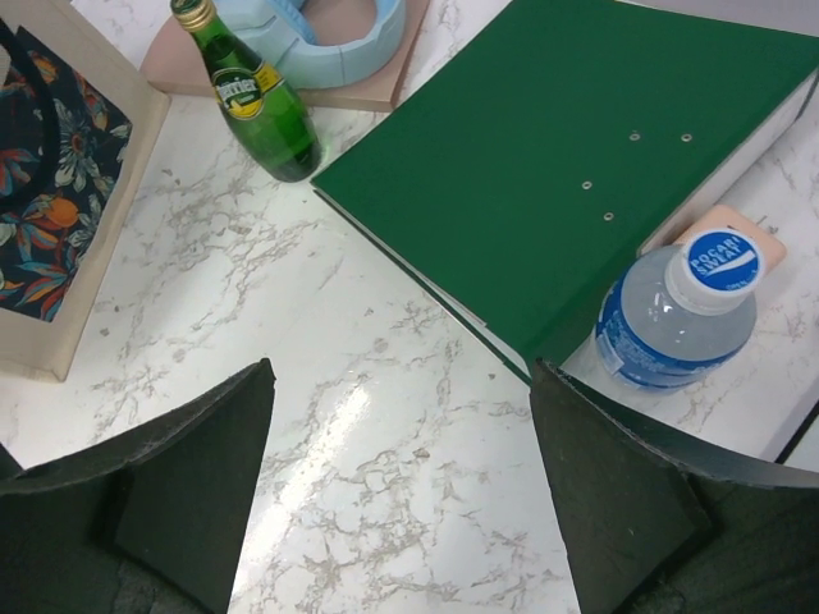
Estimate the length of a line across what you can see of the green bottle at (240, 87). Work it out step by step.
Actual span ≈ 4.9 cm
Endpoints: (221, 103), (269, 65)
Span in the image = sqrt((269 - 221)^2 + (103 - 65)^2) = 61 px
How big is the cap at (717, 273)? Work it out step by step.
Actual span ≈ 2.9 cm
Endpoints: (686, 242), (743, 299)
Span in the image = sqrt((743 - 686)^2 + (299 - 242)^2) = 81 px
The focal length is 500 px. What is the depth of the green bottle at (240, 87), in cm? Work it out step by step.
Depth = focal length * actual span / span in the image = 500 * 4.9 / 61 = 40.2 cm
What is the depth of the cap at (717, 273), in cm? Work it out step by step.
Depth = focal length * actual span / span in the image = 500 * 2.9 / 81 = 17.9 cm
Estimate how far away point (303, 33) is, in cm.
45.0
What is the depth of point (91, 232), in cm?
50.6
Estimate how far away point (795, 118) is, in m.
0.397
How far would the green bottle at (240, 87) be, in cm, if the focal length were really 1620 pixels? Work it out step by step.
Depth = focal length * actual span / span in the image = 1620 * 4.9 / 61 = 130.1 cm
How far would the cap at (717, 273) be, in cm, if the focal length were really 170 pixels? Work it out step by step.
Depth = focal length * actual span / span in the image = 170 * 2.9 / 81 = 6.1 cm
